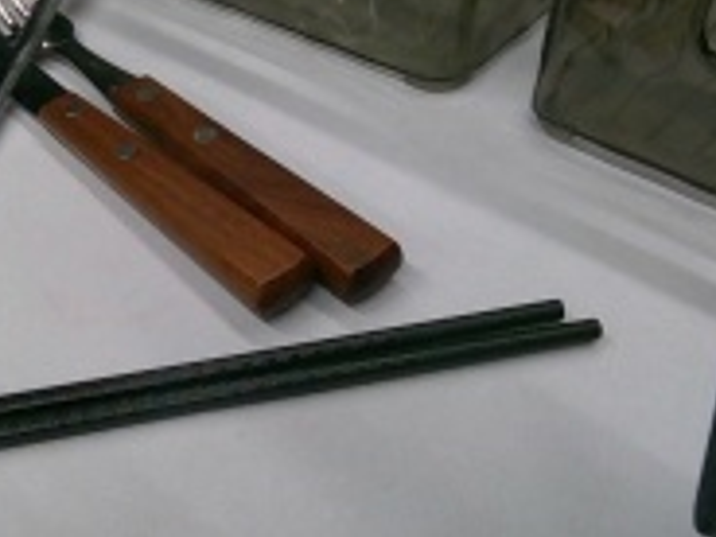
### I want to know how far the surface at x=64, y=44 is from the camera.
approx. 25.0 centimeters

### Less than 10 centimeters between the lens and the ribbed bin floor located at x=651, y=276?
not in frame

